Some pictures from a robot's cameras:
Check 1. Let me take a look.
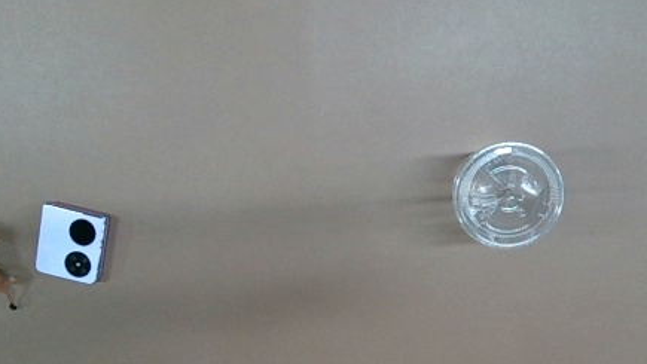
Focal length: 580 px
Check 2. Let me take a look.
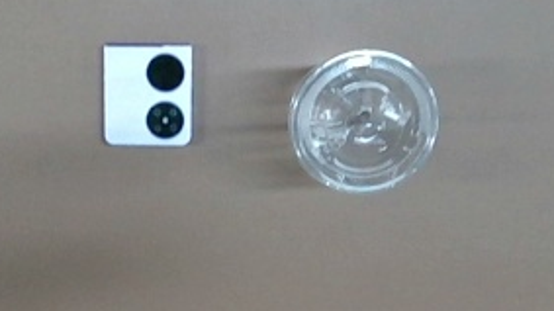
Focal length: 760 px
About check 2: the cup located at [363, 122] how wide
101 millimetres
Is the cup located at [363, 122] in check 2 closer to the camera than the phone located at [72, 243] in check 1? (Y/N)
Y
